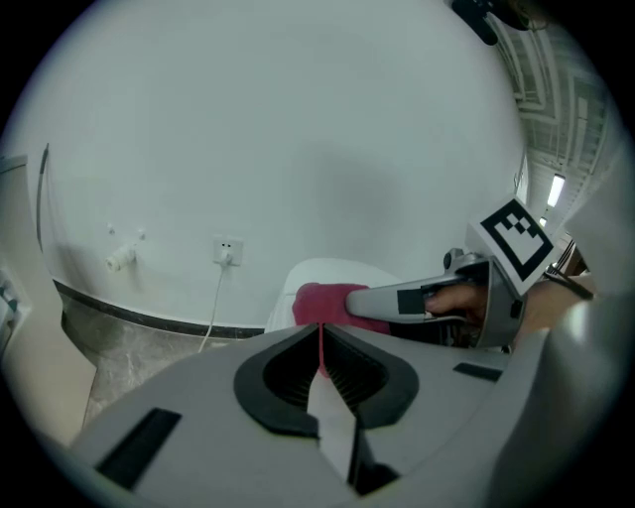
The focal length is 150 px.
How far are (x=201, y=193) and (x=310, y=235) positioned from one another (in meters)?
0.314

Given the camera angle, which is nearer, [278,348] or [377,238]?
[278,348]

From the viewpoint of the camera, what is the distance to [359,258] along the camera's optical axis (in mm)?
550

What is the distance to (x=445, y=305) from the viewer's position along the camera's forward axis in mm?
92

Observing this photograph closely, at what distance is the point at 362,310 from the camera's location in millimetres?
136

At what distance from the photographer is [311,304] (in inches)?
6.43

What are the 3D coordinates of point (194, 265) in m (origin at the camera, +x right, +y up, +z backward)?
(-0.368, -0.036, -0.373)

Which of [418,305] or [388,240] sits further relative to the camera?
[388,240]

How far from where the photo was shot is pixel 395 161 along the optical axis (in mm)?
403

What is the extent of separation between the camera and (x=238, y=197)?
337mm

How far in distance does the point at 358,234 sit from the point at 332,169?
0.748 ft

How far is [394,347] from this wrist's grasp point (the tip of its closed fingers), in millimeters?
55

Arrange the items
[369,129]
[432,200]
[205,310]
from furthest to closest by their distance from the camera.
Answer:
[432,200] > [205,310] > [369,129]

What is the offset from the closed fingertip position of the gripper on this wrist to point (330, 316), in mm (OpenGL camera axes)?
(6, -15, -45)

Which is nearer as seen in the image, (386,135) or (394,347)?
(394,347)

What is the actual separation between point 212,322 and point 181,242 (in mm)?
347

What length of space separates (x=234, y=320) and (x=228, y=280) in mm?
204

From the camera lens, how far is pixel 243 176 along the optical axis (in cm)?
31.7

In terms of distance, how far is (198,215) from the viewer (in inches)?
12.62

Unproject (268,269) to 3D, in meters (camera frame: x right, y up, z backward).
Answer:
(-0.156, -0.051, -0.455)

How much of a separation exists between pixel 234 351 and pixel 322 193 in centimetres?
40.2

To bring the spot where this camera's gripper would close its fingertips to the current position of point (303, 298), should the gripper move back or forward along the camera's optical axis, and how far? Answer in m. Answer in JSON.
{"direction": "forward", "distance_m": 0.060}

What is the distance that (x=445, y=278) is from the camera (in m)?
0.091

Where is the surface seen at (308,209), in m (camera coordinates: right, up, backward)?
(-0.028, 0.121, -0.406)

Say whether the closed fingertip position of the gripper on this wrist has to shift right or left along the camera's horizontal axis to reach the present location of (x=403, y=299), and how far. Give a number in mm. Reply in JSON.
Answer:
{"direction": "right", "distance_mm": 62}

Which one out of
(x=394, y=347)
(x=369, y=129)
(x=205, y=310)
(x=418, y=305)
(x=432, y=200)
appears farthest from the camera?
(x=432, y=200)

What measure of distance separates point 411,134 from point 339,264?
492 millimetres
